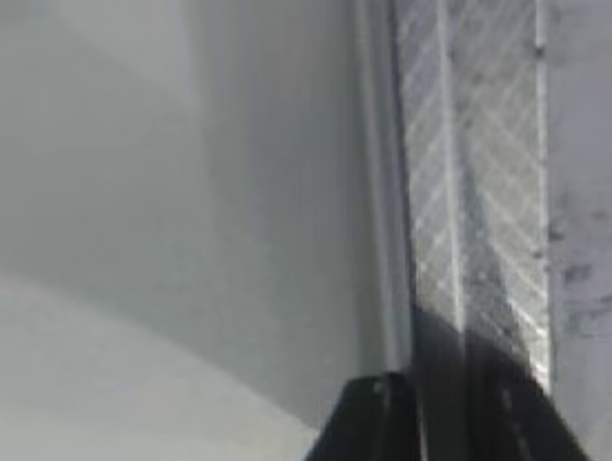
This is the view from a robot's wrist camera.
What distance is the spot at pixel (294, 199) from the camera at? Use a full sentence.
Along the camera's viewing axis, the spot at pixel (294, 199) is 11.8 centimetres out.

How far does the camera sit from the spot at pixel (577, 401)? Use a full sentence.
Looking through the camera, the spot at pixel (577, 401) is about 12.4 centimetres away.

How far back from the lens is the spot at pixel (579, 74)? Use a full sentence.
As far as I can tell, the spot at pixel (579, 74) is 10.9 centimetres from the camera.

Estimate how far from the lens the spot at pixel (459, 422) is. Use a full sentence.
The photo places the spot at pixel (459, 422) at a depth of 11.7 centimetres.

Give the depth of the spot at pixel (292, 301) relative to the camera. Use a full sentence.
The distance from the camera to the spot at pixel (292, 301) is 12.3 centimetres.

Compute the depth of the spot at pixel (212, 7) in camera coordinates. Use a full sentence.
The estimated depth of the spot at pixel (212, 7) from the camera is 10.8 centimetres.

